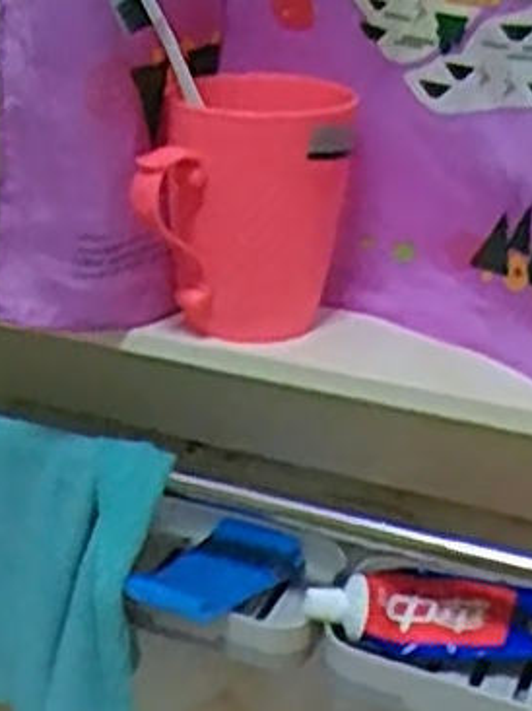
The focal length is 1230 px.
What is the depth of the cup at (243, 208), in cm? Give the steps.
Endpoints: (245, 72), (245, 343)
Physical size ≈ 12.3 cm
Size in the image = 343 − 72 = 271 px
Depth = focal length × physical size / size in the image = 1230 × 12.3 / 271 = 55.8 cm
